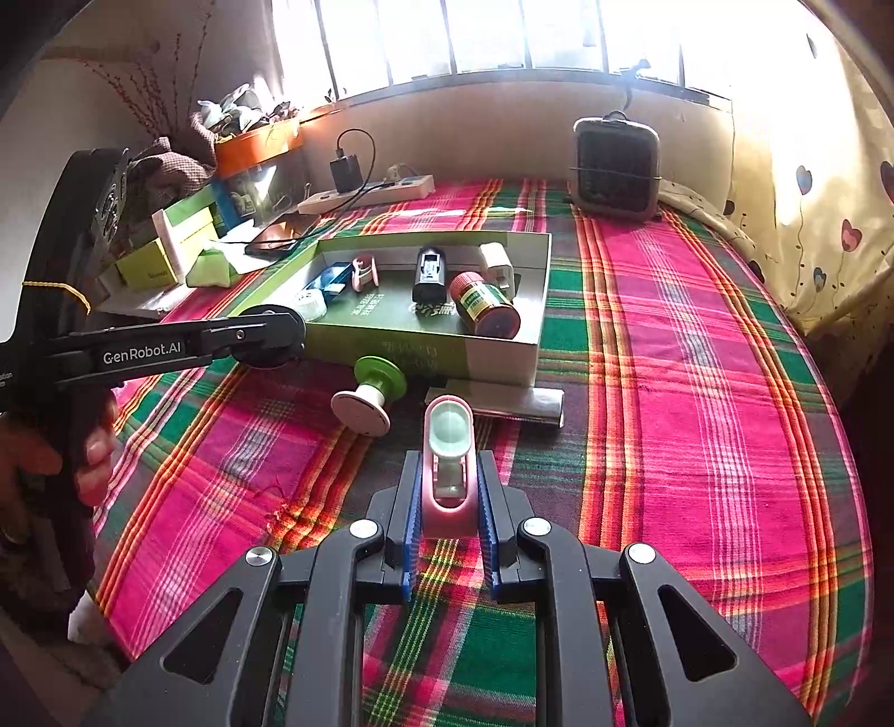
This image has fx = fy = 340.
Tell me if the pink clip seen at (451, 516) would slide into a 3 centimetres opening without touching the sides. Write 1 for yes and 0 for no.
1
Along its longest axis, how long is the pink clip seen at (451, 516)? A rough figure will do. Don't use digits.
Five centimetres.
